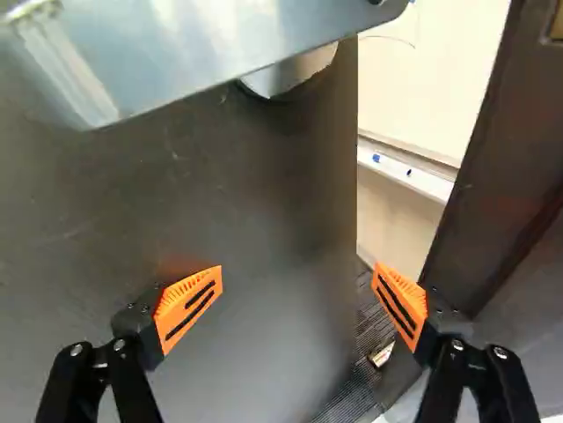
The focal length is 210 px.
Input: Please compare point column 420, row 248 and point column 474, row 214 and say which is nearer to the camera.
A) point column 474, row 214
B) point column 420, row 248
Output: A
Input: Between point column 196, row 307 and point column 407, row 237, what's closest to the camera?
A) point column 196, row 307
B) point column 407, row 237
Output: A
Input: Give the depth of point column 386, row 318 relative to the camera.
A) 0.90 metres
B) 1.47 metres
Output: A
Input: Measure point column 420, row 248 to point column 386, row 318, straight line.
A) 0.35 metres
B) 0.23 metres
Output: A
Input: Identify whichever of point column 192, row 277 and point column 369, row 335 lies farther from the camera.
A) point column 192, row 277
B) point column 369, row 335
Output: B
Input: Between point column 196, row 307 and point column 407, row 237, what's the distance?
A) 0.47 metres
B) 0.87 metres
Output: B
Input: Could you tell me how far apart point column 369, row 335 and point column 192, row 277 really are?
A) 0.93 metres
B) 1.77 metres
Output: A
